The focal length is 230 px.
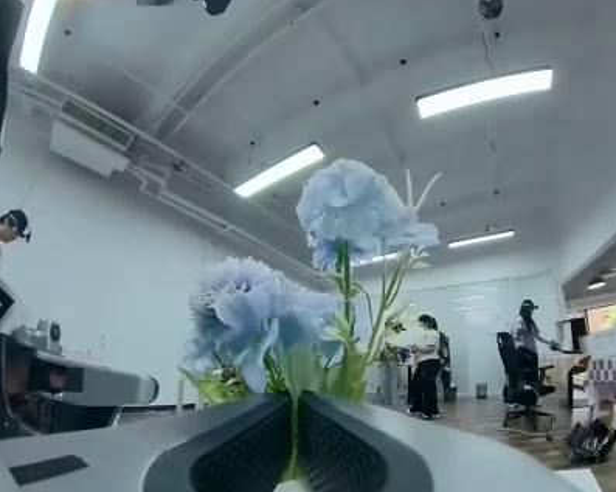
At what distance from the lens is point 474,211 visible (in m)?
4.394

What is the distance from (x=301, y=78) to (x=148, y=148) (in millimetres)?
2152

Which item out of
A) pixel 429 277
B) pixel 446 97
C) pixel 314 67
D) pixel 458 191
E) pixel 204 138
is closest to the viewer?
pixel 446 97

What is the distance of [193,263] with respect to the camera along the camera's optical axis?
3.532m

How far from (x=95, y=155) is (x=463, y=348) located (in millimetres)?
6936

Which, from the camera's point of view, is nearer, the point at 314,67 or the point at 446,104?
the point at 446,104

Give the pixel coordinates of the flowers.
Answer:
[281,314]

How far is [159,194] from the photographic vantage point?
2.784 meters

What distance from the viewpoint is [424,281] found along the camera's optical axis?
5.202 meters

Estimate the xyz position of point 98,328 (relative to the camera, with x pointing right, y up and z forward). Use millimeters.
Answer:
(-2641, -965, 2203)

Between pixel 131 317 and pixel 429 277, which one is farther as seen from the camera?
pixel 429 277

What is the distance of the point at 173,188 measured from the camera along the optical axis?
3.348 meters

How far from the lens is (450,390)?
3503 mm

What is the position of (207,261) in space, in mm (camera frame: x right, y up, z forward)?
(-1694, -239, 3731)

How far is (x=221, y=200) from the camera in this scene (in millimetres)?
4063

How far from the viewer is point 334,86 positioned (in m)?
2.472

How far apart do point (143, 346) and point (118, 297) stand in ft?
2.503

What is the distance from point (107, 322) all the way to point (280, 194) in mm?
3478
